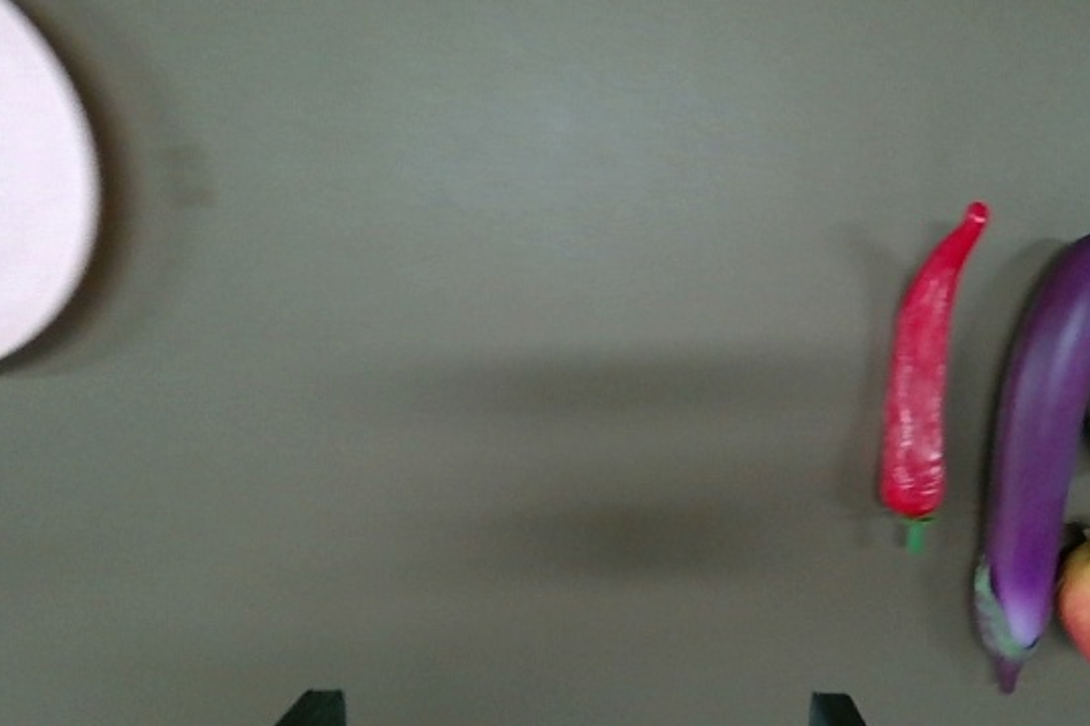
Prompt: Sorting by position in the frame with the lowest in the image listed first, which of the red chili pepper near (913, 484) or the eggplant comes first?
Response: the red chili pepper

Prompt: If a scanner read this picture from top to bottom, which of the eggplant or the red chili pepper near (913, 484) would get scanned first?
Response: the eggplant

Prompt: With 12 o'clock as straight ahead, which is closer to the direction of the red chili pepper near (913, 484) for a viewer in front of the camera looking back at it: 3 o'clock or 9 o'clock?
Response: 9 o'clock

